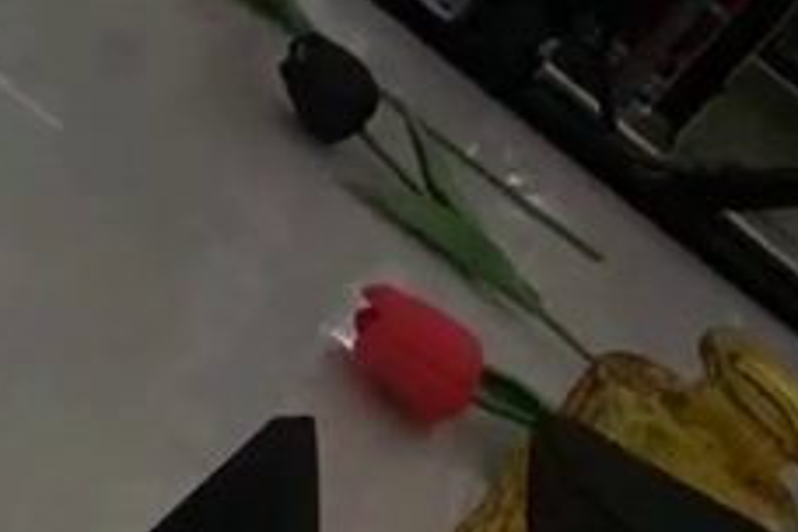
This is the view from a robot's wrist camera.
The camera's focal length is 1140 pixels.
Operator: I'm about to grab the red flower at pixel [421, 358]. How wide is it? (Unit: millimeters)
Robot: About 44 millimeters.
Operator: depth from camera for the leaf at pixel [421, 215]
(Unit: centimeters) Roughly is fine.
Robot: 49 centimeters.
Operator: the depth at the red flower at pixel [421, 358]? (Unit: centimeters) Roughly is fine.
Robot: Close to 37 centimeters.
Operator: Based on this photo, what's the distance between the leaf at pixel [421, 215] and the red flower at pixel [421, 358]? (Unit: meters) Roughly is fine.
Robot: approx 0.14 meters
